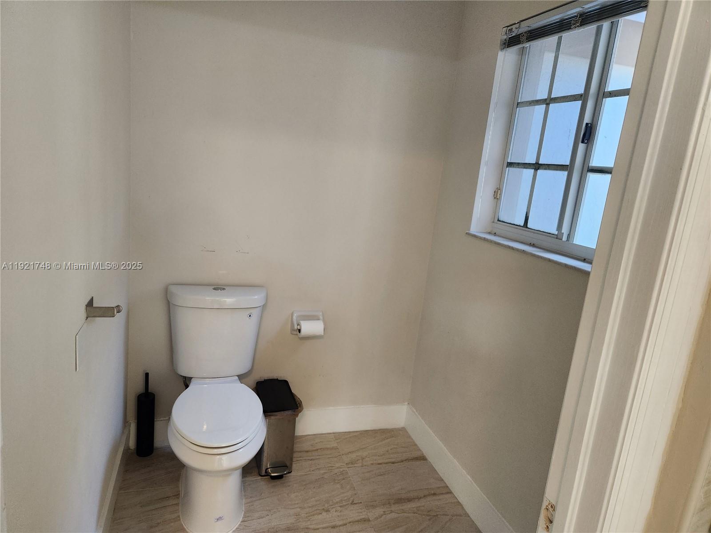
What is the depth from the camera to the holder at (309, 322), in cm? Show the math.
Edges: (290, 324), (324, 324)
True size across the line of sight ~ 16.0 cm
Apparent size = 324 - 290 = 34 px
Focal length ~ 470 px
Depth = focal length * true size / apparent size = 470 * 16.0 / 34 = 221.2 cm
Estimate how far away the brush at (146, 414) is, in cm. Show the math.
Edges: (146, 371), (144, 457)
True size across the line of sight ~ 38.0 cm
Apparent size = sqrt((146 - 144)**2 + (457 - 371)**2) = 86 px
Depth = focal length * true size / apparent size = 470 * 38.0 / 86 = 207.7 cm
